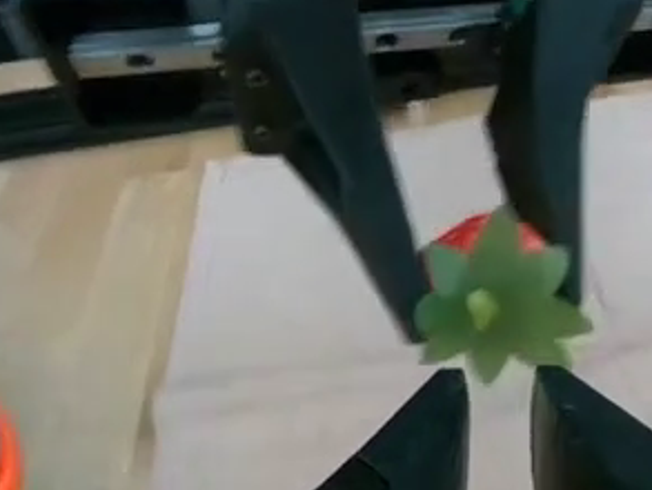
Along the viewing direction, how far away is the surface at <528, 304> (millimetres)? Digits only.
141
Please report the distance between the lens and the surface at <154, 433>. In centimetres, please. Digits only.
36.6
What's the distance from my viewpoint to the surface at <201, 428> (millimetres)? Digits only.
361
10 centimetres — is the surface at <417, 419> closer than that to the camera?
Yes
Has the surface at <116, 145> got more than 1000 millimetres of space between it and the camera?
No
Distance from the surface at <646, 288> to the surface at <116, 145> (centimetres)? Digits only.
40.9
